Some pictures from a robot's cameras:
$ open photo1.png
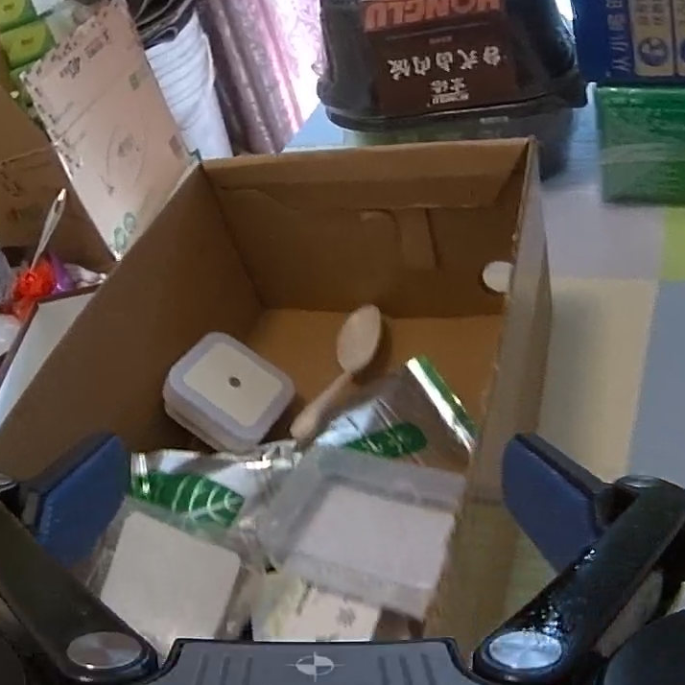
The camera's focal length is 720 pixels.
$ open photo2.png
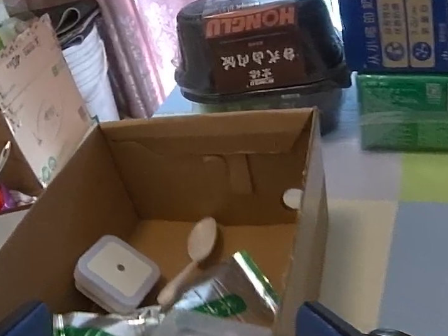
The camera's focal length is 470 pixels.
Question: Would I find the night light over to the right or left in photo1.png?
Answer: left

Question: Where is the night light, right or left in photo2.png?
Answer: left

